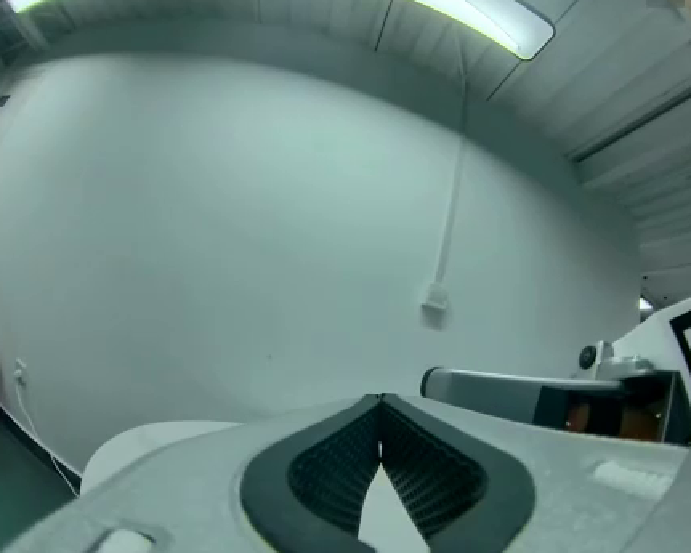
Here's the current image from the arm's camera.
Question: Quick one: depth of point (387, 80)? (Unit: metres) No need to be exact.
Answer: 1.02m

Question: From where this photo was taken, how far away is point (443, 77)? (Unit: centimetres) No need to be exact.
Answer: 107cm

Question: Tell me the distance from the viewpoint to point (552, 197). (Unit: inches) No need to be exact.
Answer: 41in

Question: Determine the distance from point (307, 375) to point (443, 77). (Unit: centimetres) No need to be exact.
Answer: 164cm

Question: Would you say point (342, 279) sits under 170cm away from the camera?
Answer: yes

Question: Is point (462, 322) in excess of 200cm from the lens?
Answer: no

